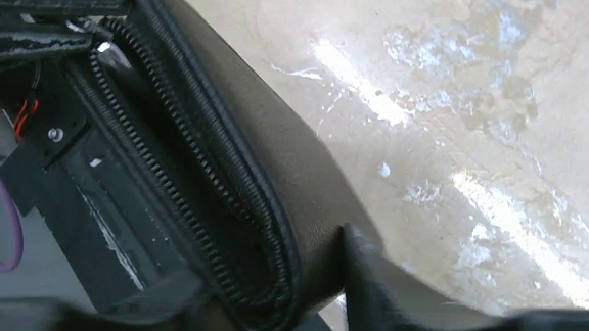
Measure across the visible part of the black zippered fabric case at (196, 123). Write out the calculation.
Real size ≈ 9.4 cm
Edges: (117, 18), (328, 299)
Size in pixels = √((328 - 117)² + (299 - 18)²) = 351 px
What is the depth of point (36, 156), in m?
0.391
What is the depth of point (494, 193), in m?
0.271
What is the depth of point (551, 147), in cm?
26.5
